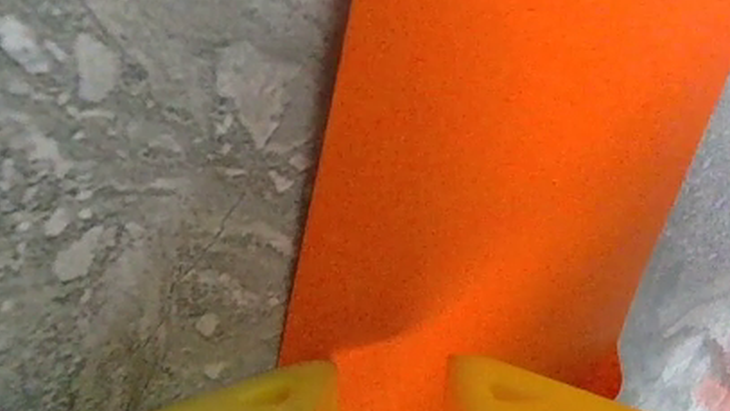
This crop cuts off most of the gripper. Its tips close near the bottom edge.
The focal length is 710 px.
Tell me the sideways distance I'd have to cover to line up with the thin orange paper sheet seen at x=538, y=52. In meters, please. 0.020 meters right.
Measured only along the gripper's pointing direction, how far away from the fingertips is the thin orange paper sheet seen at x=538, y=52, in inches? Around 0.8 inches.
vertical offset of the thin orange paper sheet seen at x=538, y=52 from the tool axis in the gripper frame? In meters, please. 0.041 meters up.
